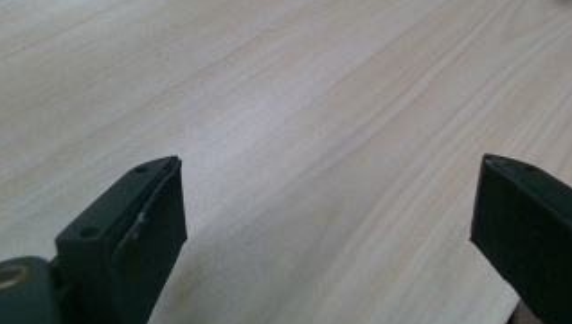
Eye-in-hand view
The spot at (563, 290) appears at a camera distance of 6.8 cm.
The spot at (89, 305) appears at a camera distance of 6.7 cm.
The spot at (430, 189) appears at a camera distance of 15.5 cm.
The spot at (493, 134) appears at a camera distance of 17.3 cm.
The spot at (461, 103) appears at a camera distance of 17.7 cm.
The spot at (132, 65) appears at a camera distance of 15.1 cm.
